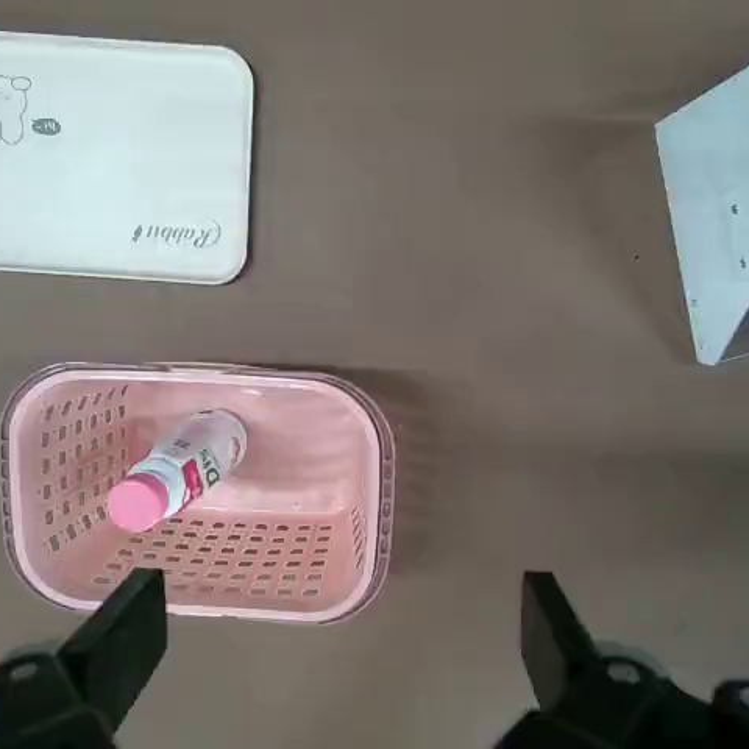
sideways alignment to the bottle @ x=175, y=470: left 15.2 centimeters
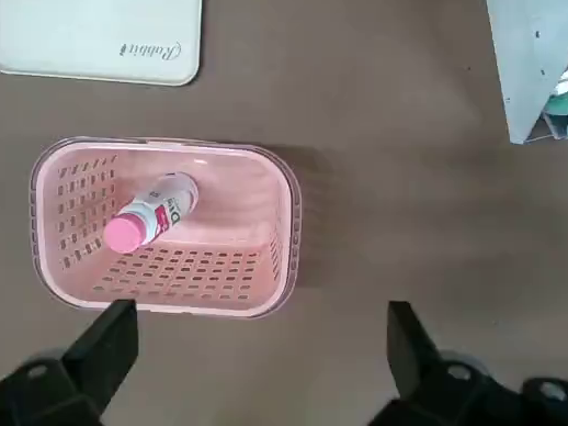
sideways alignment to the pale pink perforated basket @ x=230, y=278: left 7.4 centimeters
